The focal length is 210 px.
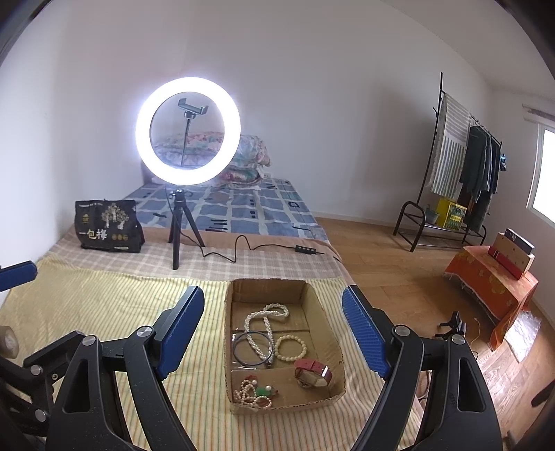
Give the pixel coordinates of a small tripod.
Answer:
(187,132)

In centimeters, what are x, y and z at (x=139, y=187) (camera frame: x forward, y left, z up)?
(109.5, 80.8, 26.0)

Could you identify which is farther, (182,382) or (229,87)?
(229,87)

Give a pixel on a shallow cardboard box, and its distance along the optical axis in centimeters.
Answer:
(321, 314), 36.6 centimeters

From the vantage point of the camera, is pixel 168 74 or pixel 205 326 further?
pixel 168 74

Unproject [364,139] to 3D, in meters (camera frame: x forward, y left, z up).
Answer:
(1.634, -0.799, 0.801)

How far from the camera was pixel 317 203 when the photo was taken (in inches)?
73.92

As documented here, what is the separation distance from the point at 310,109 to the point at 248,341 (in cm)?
168.9

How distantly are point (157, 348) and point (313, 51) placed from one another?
1.972 m

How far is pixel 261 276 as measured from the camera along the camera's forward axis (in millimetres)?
540

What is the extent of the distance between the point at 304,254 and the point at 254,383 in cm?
44.7

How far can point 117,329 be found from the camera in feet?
0.973

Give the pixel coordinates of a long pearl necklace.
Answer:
(265, 321)

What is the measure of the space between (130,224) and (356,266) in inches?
48.07

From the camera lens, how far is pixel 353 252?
1423 mm

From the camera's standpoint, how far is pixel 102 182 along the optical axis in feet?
2.350

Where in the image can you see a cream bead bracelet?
[290, 346]

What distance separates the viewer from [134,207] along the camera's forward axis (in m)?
0.494

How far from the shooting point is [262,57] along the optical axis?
1.279 m

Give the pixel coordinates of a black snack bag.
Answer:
(106,226)

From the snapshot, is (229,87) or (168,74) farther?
(229,87)

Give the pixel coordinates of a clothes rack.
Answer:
(461, 167)

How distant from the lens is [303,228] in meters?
0.887
